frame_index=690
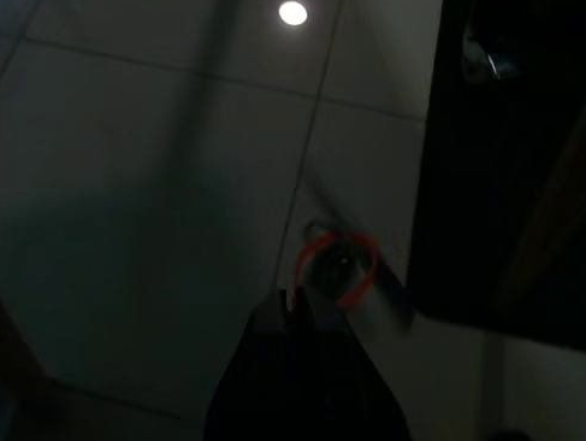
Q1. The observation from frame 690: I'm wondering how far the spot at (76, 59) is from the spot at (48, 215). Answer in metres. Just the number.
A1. 0.302

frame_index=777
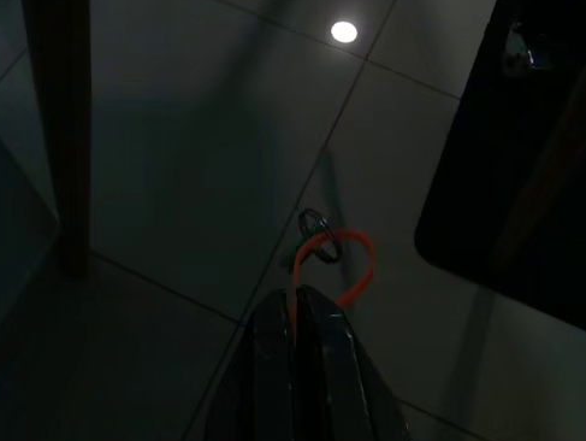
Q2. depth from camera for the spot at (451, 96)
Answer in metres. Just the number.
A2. 0.964

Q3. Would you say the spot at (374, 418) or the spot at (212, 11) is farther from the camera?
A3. spot at (212, 11)

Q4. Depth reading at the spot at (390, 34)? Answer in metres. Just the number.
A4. 1.012

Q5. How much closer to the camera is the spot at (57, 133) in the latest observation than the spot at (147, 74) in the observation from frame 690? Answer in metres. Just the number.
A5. 0.374

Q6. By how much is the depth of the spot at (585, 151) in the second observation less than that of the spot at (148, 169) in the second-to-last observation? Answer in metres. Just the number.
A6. 0.196

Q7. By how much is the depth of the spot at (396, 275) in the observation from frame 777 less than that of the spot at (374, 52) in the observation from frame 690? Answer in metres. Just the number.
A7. 0.129

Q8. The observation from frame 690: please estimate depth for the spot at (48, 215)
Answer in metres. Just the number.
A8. 0.770

